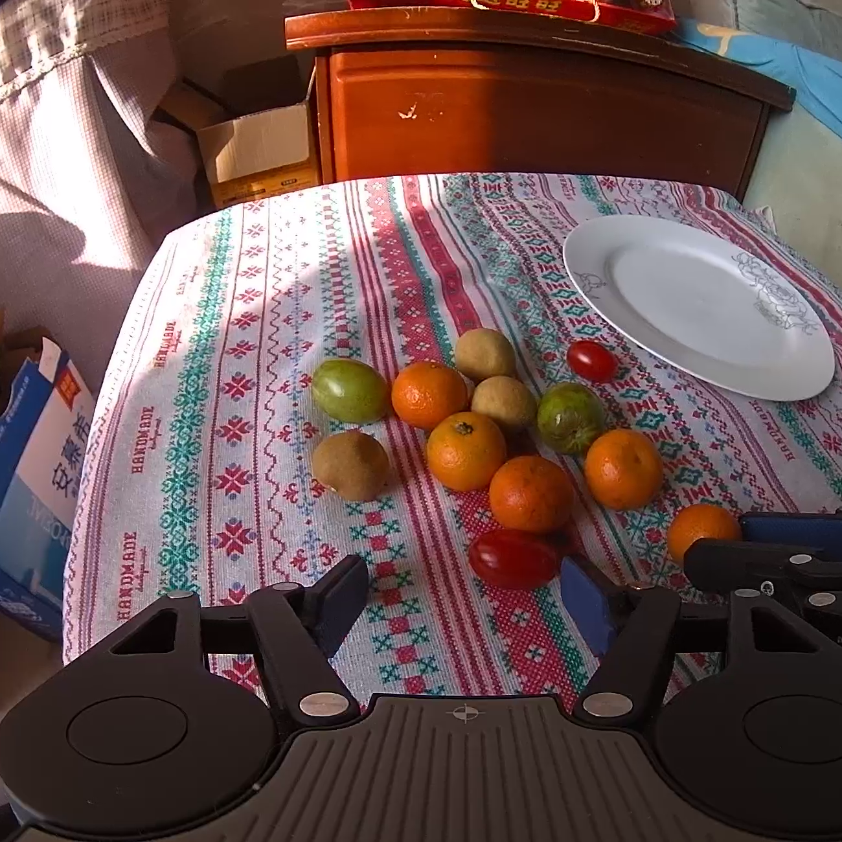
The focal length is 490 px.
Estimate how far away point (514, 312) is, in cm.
26.8
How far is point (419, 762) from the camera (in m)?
0.049
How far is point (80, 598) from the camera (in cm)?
14.3
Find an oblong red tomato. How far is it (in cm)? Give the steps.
Location: (515, 559)
Edge pixels: (507, 588), (519, 530)
Size in the image = sqrt((519 - 507)**2 + (588 - 530)**2) = 59 px
Physical size ~ 2.1 cm
Distance from the camera = focal length * physical size / size in the image = 490 * 2.1 / 59 = 17.4 cm
